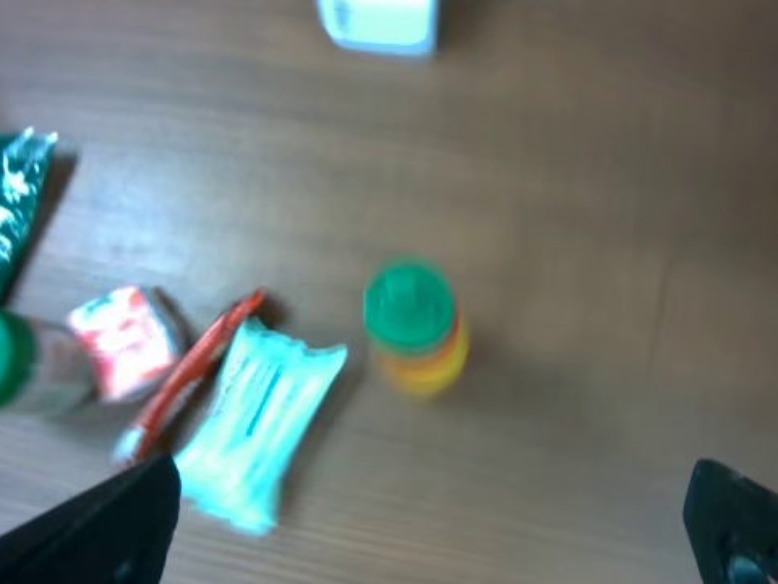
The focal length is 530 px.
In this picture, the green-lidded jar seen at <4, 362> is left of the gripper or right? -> left
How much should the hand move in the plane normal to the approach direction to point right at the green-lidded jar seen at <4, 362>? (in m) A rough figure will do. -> left by 0.25 meters / down by 0.09 meters
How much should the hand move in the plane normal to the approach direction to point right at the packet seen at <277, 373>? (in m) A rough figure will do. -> left by 0.10 meters / down by 0.12 meters
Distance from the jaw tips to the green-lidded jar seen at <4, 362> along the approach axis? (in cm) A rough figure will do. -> about 18 centimeters
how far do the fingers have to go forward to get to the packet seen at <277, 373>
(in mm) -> about 217 millimeters
